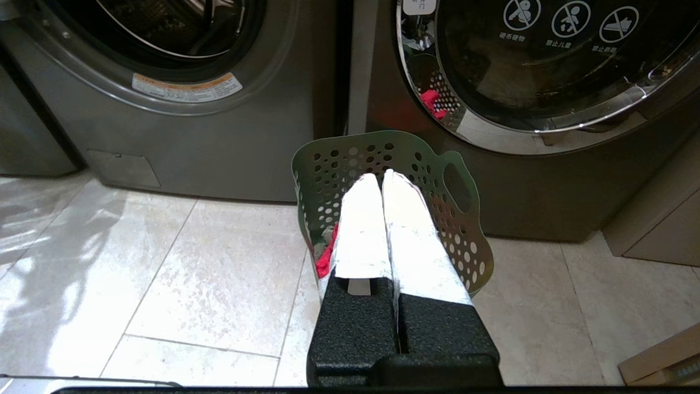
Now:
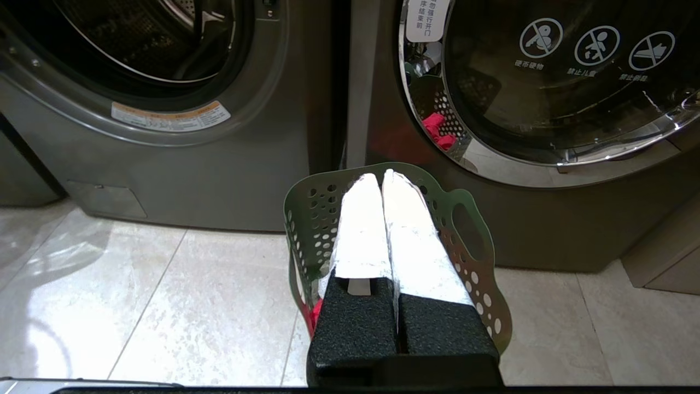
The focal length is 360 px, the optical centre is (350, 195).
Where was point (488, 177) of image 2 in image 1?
[480, 145]
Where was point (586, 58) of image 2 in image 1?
[562, 30]
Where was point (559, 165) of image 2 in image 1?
[542, 133]
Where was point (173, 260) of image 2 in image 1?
[185, 226]
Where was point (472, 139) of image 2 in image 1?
[465, 111]
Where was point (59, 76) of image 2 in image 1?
[87, 48]
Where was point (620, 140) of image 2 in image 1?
[596, 110]
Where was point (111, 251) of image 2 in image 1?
[127, 217]
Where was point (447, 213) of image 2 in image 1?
[439, 174]
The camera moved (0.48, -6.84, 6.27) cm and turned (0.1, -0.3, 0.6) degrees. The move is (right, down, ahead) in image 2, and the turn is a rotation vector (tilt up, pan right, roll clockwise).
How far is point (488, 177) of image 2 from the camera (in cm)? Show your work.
In image 1: (480, 145)
Lens distortion: small
Without the rotation = (480, 145) rotated by (-0.1, 0.3, -0.6) degrees = (482, 144)
Disparity in y = 144 - 177 = -33 px
Pixels from centre = 144 - 195 = -51 px
Depth = (focal length * move down - pixels from centre * move ahead) / disparity = (360 * (-6.84) - (-51) * 6.27) / (-33) = (-2462.4 - (-319.77)) / (-33) = -2142.63 / (-33) = 64.9 cm
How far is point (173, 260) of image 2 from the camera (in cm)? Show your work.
In image 1: (185, 226)
Lens distortion: small
Without the rotation = (185, 226) rotated by (-0.1, 0.3, -0.6) degrees = (188, 228)
Disparity in y = 228 - 260 = -32 px
Pixels from centre = 228 - 195 = 33 px
Depth = (focal length * move down - pixels from centre * move ahead) / disparity = (360 * (-6.84) - 33 * 6.27) / (-32) = (-2462.4 - 206.91) / (-32) = -2669.31 / (-32) = 83.4 cm
